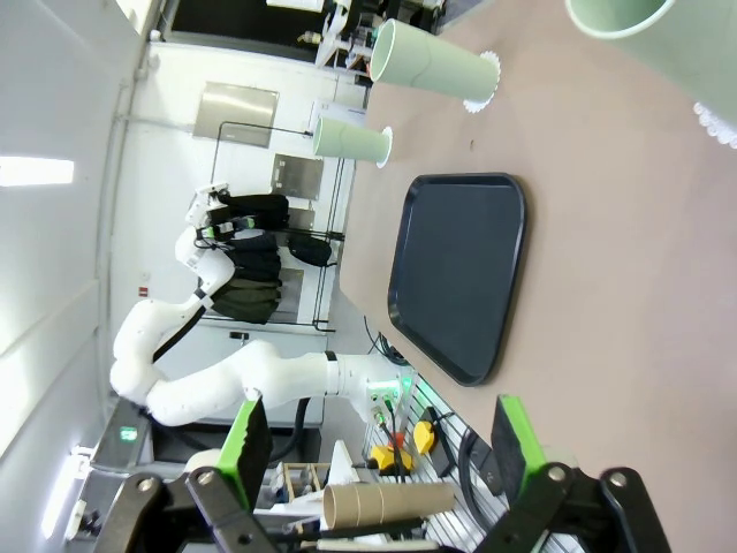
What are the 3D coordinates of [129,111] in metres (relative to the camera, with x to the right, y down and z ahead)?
(-2.516, -1.910, 3.579)

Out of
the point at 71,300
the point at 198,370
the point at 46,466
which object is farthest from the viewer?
the point at 198,370

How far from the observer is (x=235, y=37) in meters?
3.698

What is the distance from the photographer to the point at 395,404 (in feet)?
3.286

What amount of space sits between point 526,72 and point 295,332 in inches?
165.42

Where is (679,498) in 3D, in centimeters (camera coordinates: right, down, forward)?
(22.6, 14.9, 21.8)

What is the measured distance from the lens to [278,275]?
4.115m

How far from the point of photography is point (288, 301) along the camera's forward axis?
440.5cm

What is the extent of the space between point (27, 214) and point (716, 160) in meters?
3.273

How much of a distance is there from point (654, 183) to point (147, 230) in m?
4.510

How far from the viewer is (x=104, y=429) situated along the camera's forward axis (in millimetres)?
4030

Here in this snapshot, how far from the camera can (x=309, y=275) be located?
4.424m

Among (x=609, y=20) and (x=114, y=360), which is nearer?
(x=609, y=20)

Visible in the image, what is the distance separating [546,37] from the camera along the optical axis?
0.400 meters

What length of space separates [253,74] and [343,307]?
2602 millimetres

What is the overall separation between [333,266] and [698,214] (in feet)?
14.143

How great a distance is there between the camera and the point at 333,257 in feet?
14.581

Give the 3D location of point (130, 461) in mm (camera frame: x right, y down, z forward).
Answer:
(-2749, 1922, 3992)

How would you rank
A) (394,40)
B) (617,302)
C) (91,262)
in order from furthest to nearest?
(91,262), (394,40), (617,302)

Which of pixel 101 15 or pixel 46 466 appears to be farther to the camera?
pixel 46 466

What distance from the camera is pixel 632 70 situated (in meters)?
0.288

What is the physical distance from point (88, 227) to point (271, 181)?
1.924 meters

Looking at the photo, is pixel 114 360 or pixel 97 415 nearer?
pixel 97 415
